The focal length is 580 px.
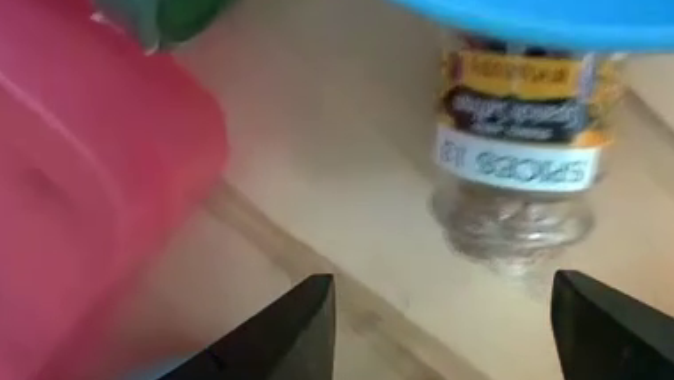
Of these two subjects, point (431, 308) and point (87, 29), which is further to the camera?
point (431, 308)

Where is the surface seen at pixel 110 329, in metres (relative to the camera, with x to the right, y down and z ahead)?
(-0.079, 0.049, 0.213)

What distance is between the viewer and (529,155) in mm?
112

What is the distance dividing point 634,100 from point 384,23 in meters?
0.067

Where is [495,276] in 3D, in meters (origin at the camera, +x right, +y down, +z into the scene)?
(0.046, 0.025, 0.165)

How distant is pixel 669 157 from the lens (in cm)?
14.0

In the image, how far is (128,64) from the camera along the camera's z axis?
148mm

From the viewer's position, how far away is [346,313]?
0.183 meters

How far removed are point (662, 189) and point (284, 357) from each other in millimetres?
118

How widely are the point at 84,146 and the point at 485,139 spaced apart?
0.077 m

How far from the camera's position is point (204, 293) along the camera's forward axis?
196 mm

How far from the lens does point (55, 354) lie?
0.222m

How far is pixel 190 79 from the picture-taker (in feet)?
0.554

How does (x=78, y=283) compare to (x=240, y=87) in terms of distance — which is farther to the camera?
(x=78, y=283)

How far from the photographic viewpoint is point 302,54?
0.526 feet

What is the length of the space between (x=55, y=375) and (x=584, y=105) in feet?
0.692

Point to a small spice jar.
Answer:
[520,176]
